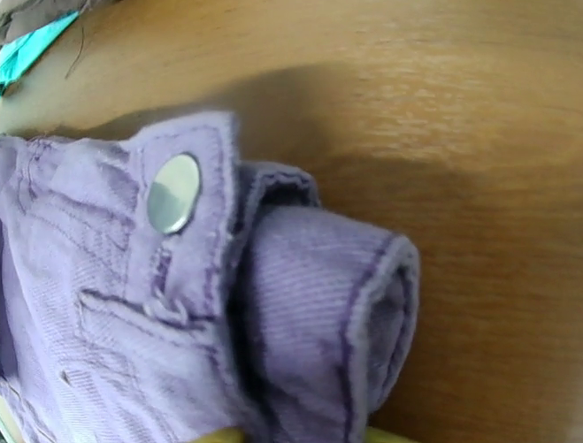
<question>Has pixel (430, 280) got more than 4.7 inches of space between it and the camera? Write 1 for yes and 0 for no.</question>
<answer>0</answer>
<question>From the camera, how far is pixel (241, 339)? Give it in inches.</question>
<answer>Approx. 2.8 inches</answer>
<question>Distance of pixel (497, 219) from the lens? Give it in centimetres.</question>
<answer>Approx. 7.2 centimetres</answer>
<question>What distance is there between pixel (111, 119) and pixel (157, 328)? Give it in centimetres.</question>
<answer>Approx. 10.6 centimetres</answer>
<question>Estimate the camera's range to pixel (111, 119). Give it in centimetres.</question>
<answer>Approx. 14.2 centimetres</answer>
